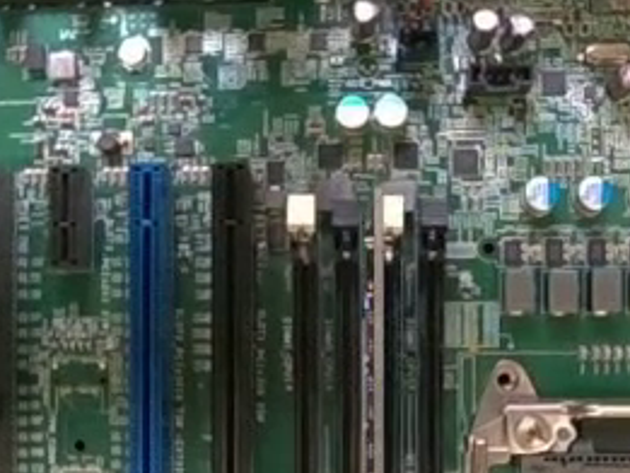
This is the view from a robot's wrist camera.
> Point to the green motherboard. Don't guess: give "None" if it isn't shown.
(85, 394)
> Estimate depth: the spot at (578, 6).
24.3 cm
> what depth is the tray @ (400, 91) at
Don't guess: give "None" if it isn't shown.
None
